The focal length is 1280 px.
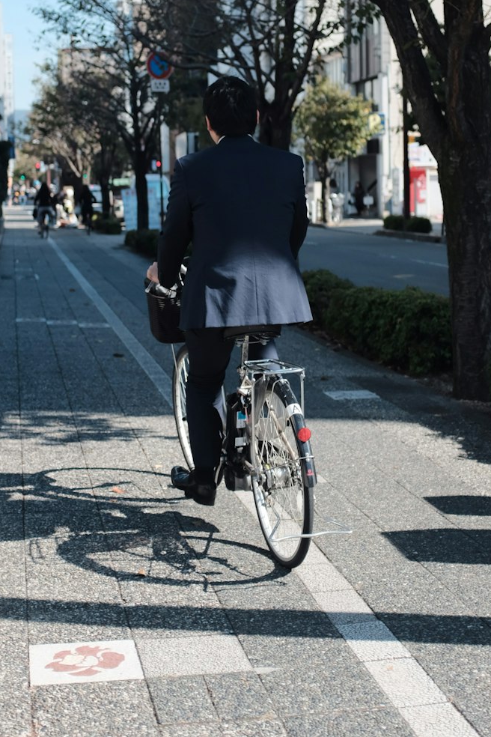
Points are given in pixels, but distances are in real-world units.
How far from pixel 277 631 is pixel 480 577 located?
927mm

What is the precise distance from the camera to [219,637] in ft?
14.3

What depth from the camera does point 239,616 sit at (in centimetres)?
456

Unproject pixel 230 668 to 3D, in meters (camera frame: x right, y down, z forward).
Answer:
(-0.04, 0.94, 4.09)

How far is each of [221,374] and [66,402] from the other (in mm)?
3624

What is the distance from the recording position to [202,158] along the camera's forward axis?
16.5 feet

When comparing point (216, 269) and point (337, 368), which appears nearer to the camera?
point (216, 269)

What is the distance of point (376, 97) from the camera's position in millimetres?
60915

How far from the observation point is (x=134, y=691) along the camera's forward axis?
393 cm

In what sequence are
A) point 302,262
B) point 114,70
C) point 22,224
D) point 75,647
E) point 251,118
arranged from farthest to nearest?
point 22,224
point 114,70
point 302,262
point 251,118
point 75,647

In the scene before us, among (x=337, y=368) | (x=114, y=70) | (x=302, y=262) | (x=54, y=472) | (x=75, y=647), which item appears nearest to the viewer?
(x=75, y=647)

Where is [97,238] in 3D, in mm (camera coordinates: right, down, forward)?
(-4792, -4210, 41495)

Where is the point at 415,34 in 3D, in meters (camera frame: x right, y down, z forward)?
(1.17, -2.29, 8.63)

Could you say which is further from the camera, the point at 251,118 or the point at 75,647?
the point at 251,118

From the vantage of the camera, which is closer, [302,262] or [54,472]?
[54,472]

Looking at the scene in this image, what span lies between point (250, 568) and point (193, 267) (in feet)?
3.93

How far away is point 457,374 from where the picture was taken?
8860 millimetres

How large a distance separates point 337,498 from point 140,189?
30299 millimetres

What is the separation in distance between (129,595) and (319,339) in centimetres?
739

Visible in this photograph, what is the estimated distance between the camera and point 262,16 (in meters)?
21.7

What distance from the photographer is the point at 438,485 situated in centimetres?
637

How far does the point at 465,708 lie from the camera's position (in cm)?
376

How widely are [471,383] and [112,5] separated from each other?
2465cm
